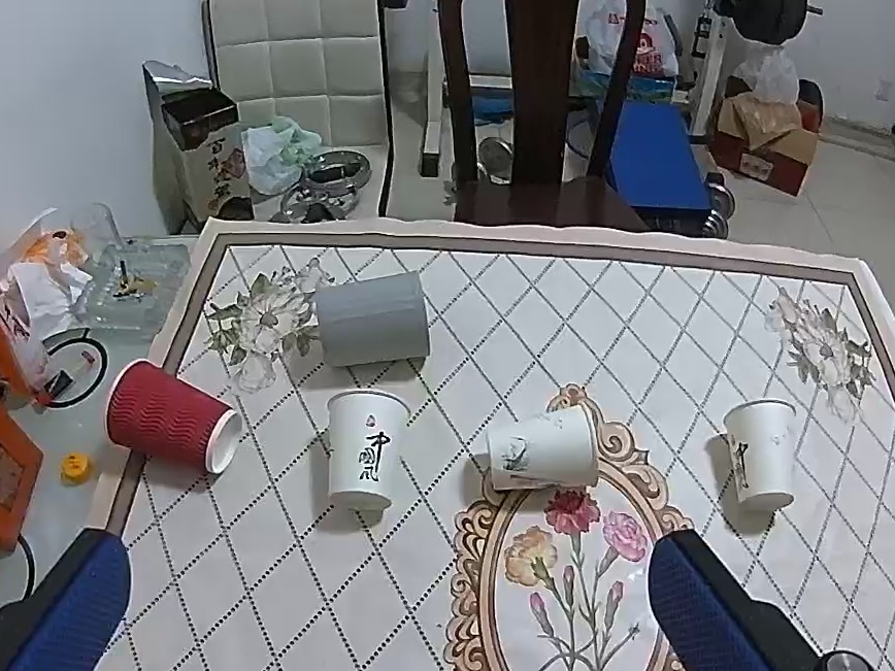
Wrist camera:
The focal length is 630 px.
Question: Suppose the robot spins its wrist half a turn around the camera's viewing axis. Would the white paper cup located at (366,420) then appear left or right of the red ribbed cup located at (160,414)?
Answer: Left.

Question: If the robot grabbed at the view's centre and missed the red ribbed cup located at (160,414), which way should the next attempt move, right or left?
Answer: Left.

